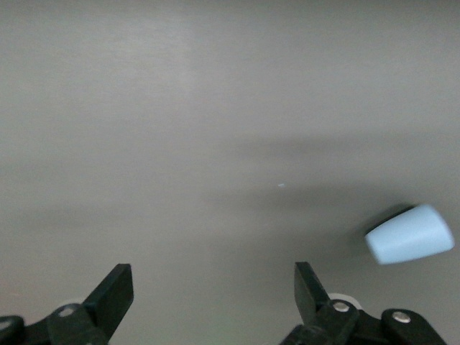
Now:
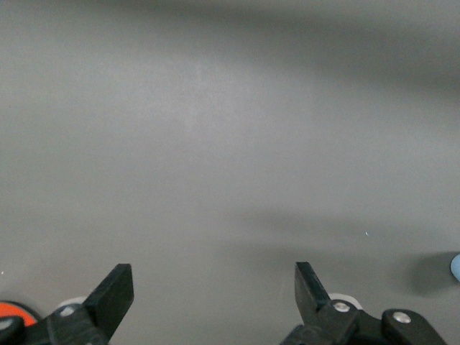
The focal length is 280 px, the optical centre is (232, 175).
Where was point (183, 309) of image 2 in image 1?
hidden
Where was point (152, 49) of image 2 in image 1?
out of view
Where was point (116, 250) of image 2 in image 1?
[27, 251]
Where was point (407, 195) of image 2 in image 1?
[318, 134]
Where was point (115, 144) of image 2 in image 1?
out of view
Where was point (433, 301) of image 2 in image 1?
[361, 237]
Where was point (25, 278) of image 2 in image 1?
out of view
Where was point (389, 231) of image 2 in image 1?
[305, 176]
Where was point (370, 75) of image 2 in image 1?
out of view
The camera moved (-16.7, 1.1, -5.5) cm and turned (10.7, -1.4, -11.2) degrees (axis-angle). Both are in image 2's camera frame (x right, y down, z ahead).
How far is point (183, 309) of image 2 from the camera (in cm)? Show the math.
In image 1: hidden, so can't triangulate
Depth ≈ 55.0 cm
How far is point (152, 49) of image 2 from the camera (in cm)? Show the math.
In image 1: out of view, so can't triangulate
Depth ≈ 50.2 cm
